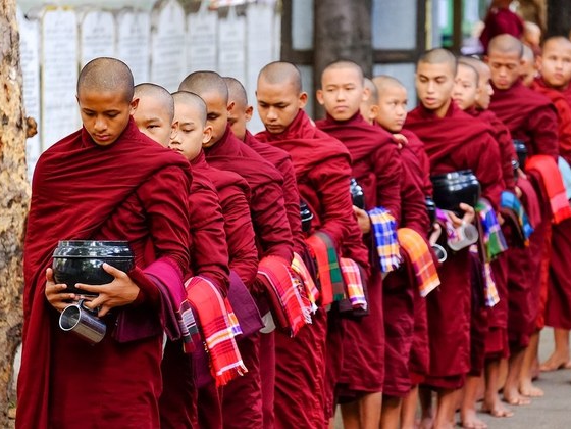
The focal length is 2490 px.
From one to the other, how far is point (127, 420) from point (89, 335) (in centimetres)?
39

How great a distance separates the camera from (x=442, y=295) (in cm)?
1211

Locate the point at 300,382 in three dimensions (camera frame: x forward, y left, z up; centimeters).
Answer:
(998, -6, -67)

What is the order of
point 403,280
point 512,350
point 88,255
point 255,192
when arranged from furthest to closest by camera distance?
point 512,350, point 403,280, point 255,192, point 88,255

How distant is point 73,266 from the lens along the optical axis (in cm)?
727

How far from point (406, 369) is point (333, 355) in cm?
84

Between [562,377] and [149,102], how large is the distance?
7.22m

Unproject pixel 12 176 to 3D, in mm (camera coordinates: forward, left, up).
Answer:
(9783, 1073, 150)

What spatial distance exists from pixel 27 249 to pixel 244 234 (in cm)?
118

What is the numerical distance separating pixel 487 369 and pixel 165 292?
594cm

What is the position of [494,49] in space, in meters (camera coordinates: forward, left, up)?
(14.09, -1.18, 0.93)

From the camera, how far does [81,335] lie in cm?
734

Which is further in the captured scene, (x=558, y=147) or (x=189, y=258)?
(x=558, y=147)

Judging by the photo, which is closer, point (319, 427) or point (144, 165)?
point (144, 165)

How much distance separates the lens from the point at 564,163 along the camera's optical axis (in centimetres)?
1414

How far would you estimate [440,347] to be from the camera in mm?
12132

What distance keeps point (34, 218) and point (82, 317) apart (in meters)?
0.55

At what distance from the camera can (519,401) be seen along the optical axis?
13.8 m

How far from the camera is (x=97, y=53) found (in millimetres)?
12369

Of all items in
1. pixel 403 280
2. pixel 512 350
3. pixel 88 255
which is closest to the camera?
pixel 88 255

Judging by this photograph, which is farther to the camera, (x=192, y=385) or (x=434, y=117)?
(x=434, y=117)

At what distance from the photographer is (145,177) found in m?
7.56

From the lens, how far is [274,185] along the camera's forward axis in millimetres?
9189
